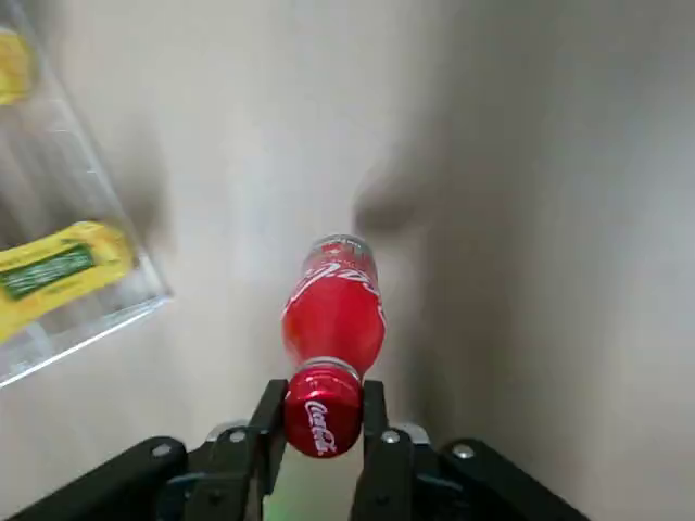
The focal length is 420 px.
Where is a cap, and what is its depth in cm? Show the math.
Pixel: (324, 395)
Opposite edges: (323, 361), (323, 457)
Size in the image = 457 − 361 = 96 px
Physical size ≈ 3.1 cm
Distance = focal length × physical size / size in the image = 420 × 3.1 / 96 = 13.6 cm
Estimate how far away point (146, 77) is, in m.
0.364
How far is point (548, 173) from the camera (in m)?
0.356
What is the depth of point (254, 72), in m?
0.354
